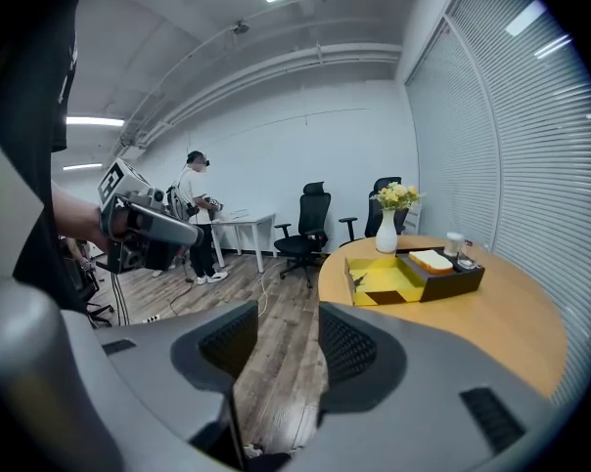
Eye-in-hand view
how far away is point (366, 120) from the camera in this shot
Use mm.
Approx. 1533 mm.
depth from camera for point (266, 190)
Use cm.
Approx. 220.6 cm.
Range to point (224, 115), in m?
Approx. 2.035 m.
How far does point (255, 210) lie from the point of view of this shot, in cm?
Approx. 235.2 cm.
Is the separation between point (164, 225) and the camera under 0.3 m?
Yes.
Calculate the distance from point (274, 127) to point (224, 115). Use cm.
Approx. 109.9 cm.
